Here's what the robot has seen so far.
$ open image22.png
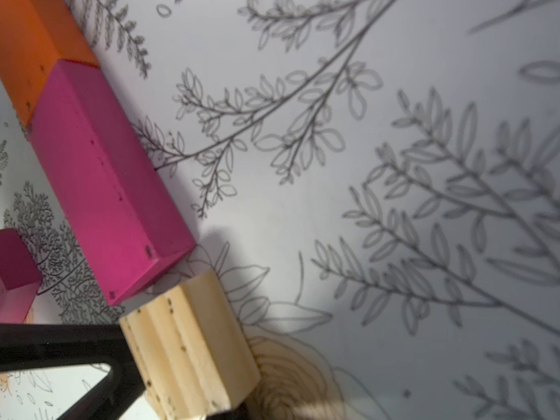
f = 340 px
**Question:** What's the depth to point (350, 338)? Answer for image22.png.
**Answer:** 76 millimetres

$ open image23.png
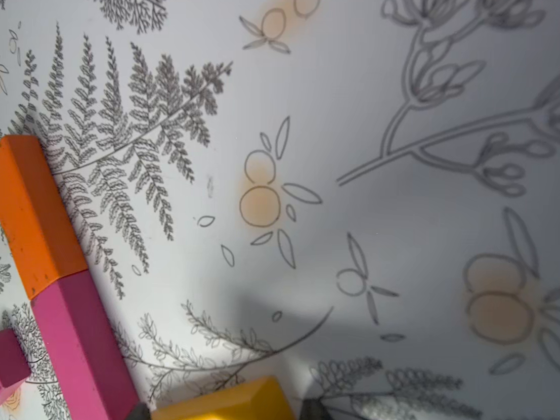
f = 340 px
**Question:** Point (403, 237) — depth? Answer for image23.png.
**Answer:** 84 millimetres

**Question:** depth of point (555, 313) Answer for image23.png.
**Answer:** 75 millimetres

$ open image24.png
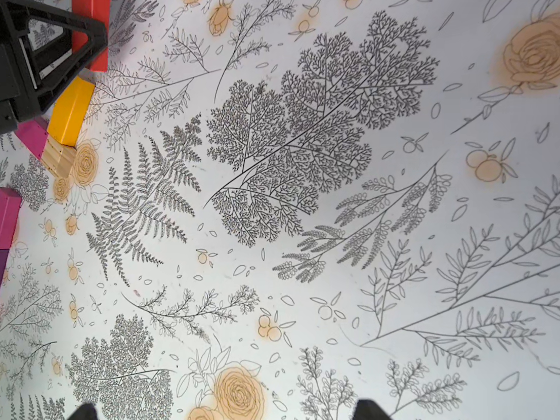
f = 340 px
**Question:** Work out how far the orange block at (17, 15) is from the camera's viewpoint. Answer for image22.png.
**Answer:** 92 millimetres

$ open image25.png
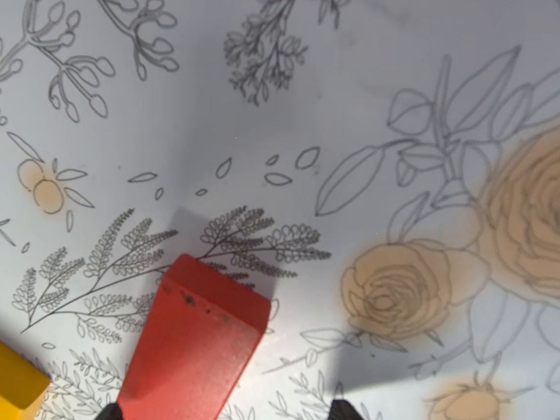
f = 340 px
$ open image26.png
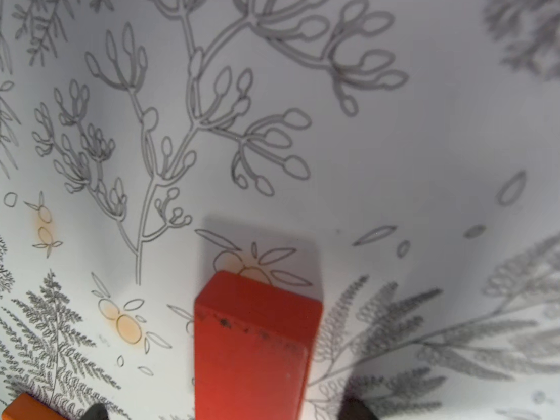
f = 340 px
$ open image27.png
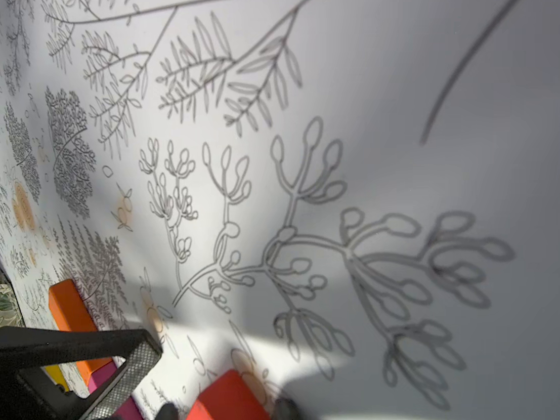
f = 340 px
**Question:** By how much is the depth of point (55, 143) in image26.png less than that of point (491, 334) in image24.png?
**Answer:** 86 millimetres

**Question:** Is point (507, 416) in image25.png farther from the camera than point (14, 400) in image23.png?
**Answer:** no

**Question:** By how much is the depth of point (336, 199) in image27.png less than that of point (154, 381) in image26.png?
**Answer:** 54 millimetres

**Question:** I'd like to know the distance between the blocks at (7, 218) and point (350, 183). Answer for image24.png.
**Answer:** 367 millimetres

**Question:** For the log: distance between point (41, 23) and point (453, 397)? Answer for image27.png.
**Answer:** 179 millimetres

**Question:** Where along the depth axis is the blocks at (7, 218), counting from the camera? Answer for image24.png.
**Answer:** 334 millimetres

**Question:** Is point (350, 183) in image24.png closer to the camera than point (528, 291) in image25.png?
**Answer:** no

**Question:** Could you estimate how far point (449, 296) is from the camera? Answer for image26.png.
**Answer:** 78 millimetres

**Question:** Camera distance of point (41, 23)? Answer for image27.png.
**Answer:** 131 millimetres

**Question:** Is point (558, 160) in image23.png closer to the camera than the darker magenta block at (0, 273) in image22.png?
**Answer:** yes

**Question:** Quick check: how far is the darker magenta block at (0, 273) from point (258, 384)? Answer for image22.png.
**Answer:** 114 millimetres

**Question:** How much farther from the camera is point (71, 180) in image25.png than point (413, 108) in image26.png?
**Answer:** 27 millimetres

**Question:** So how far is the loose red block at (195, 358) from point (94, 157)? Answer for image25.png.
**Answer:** 60 millimetres

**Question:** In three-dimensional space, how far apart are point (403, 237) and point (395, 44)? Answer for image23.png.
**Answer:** 39 millimetres

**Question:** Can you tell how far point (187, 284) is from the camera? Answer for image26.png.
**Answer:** 98 millimetres

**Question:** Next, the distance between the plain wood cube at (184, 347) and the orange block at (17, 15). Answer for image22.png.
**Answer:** 103 millimetres

